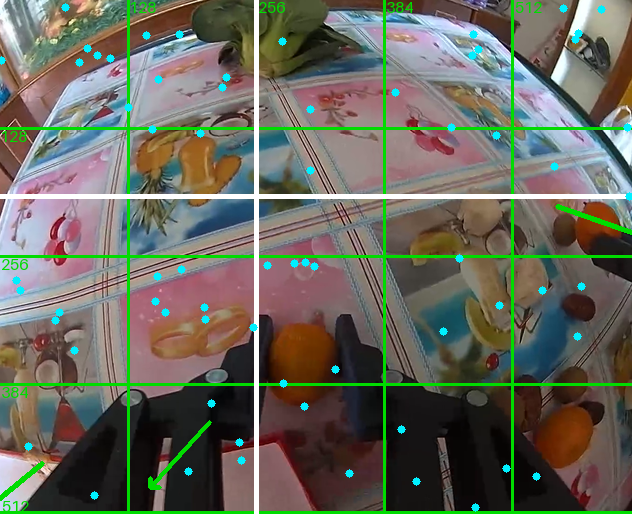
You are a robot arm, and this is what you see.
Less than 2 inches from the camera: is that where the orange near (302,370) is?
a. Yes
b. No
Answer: b
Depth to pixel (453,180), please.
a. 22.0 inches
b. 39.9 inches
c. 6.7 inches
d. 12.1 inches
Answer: c
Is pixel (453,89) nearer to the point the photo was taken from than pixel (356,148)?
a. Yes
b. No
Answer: b
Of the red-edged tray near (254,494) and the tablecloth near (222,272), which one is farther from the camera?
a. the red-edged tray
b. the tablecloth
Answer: b
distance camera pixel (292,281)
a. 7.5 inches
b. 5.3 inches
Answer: b
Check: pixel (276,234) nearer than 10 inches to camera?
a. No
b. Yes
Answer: b
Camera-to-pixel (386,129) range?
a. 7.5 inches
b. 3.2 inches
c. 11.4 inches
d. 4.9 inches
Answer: a
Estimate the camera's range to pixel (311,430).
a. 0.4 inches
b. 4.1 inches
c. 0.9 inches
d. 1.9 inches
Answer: b
